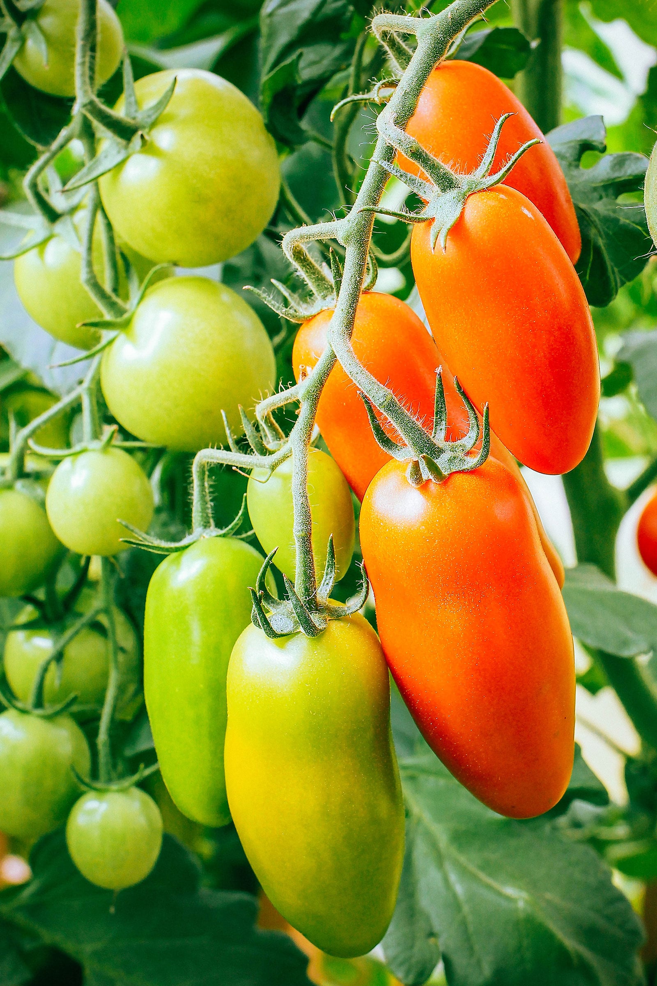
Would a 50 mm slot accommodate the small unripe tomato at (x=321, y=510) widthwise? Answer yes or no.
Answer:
yes
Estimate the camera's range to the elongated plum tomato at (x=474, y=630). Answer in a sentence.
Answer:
Measured from the camera, the elongated plum tomato at (x=474, y=630) is 251 mm away.
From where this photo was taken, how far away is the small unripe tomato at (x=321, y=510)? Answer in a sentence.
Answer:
The small unripe tomato at (x=321, y=510) appears at a camera distance of 288 mm.
